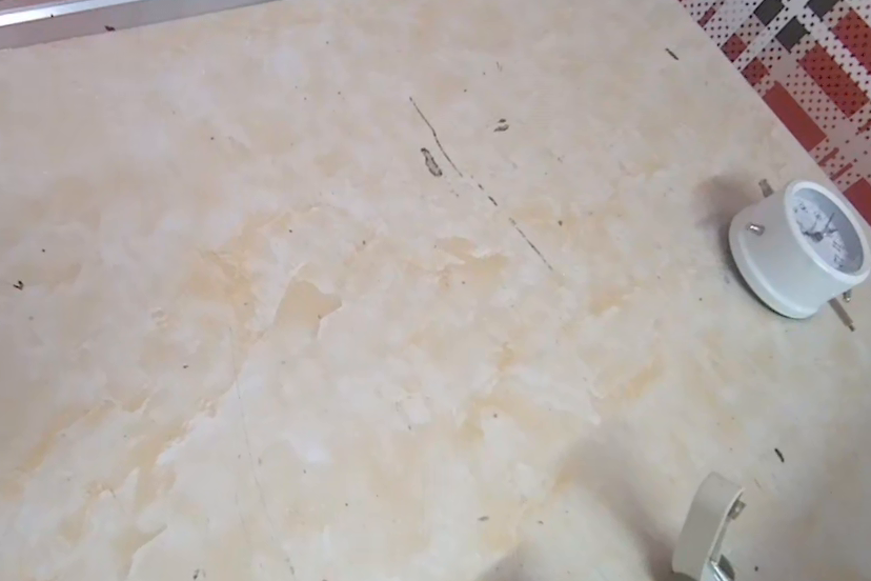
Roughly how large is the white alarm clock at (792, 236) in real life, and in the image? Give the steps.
True size: about 7.8 cm
Edges: (766, 196), (832, 297)
Size in the image = sqrt((832 - 766)^2 + (297 - 196)^2) = 121 px
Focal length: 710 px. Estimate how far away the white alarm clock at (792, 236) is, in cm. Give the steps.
Depth = focal length * true size / size in the image = 710 * 7.8 / 121 = 45.8 cm
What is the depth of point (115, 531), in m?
0.31
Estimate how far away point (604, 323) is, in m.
0.46
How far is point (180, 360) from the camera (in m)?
0.35
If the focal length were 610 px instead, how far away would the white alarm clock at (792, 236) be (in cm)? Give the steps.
Depth = focal length * true size / size in the image = 610 * 7.8 / 121 = 39.3 cm
